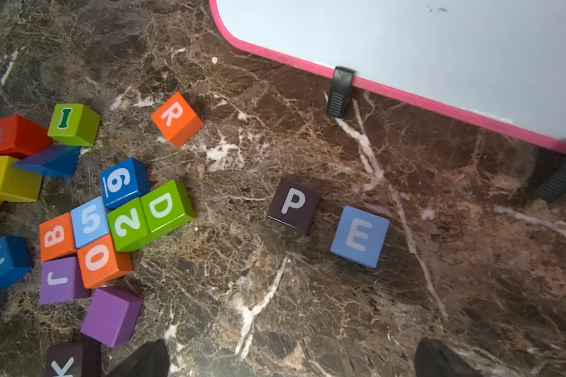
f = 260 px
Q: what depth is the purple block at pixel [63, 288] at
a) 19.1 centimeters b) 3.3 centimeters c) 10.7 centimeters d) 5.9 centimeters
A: a
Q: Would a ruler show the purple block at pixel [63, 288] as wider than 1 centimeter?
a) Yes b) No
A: a
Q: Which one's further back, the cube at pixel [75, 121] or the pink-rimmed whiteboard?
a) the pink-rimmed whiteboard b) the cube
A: b
